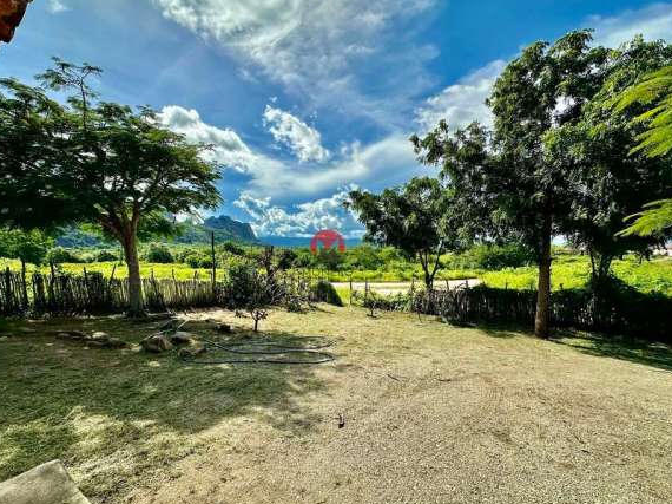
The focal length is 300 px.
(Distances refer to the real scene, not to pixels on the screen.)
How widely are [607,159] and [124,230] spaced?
12.8 m

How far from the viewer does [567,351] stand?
7620mm

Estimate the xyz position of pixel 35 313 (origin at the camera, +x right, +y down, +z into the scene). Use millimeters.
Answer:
(-8909, 1831, 8599)

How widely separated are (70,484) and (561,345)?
10122 mm

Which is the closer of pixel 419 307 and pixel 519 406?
pixel 519 406

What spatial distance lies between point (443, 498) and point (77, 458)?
318cm

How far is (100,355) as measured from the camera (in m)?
5.52

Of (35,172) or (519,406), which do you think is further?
(35,172)

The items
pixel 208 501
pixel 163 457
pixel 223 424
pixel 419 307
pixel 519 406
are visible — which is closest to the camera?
pixel 208 501

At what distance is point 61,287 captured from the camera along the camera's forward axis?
29.6 ft

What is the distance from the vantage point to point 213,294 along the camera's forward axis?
12.2 meters

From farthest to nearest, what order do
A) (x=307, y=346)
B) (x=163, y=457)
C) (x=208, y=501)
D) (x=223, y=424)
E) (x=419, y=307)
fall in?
(x=419, y=307)
(x=307, y=346)
(x=223, y=424)
(x=163, y=457)
(x=208, y=501)

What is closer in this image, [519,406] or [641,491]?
[641,491]

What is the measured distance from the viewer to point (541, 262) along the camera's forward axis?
8471 mm

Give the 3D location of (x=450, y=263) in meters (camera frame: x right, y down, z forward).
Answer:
(17.20, 1.84, 45.47)

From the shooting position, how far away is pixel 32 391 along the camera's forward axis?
3.88m

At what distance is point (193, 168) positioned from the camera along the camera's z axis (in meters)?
8.82

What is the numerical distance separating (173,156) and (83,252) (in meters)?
67.4

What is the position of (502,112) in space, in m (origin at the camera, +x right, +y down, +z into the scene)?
(4.55, -3.80, 8.38)

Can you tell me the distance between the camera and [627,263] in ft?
76.1

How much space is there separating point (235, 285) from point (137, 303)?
3.44m

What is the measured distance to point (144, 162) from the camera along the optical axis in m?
8.07

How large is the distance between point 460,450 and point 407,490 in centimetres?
90
